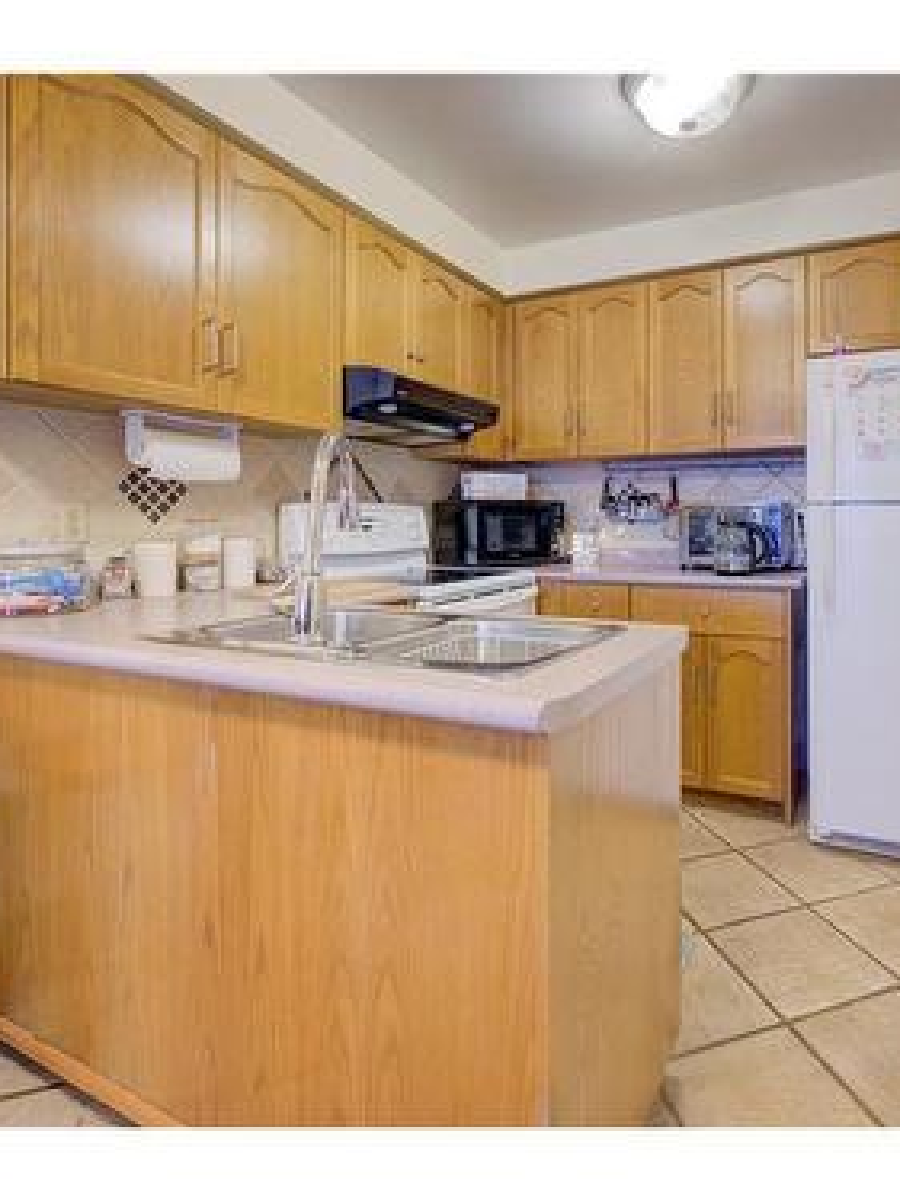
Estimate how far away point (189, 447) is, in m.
1.902
